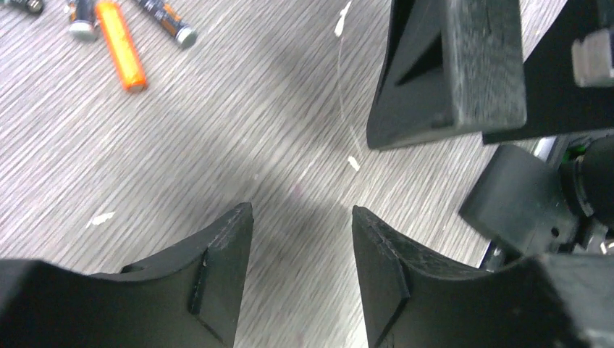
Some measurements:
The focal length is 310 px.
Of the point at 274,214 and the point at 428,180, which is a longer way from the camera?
point at 428,180
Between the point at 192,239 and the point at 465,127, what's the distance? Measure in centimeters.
8.4
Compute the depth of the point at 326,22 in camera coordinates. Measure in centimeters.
18.5
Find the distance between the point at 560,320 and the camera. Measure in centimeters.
3.3
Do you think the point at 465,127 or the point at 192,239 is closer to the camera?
point at 465,127
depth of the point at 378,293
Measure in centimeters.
9.8
